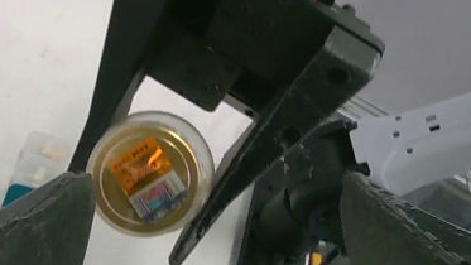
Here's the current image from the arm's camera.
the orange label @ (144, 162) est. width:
0.013 m.
